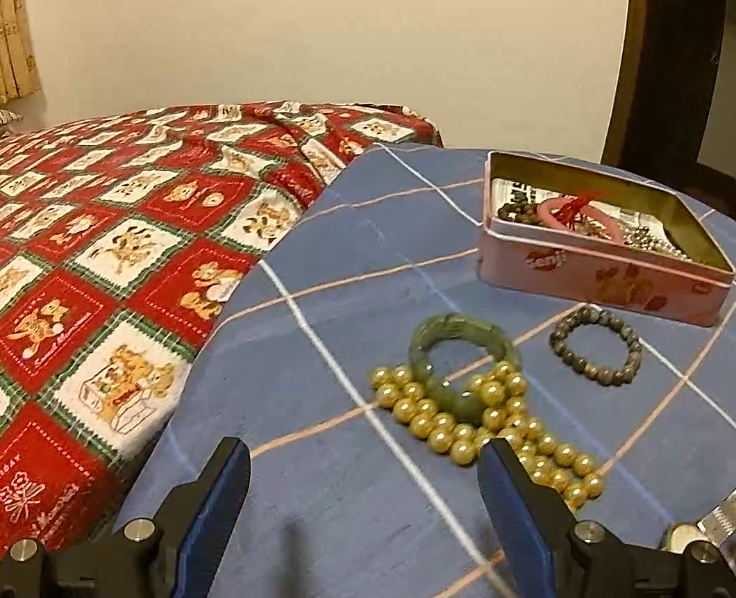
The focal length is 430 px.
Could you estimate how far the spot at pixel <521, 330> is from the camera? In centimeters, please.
~24.6 cm
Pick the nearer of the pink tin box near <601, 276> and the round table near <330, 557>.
The round table
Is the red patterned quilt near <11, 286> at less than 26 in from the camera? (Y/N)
Y
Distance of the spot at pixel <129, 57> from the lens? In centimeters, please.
~162.0 cm
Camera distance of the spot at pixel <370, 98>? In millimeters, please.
~1478 mm
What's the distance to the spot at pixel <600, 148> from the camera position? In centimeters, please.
~129.6 cm
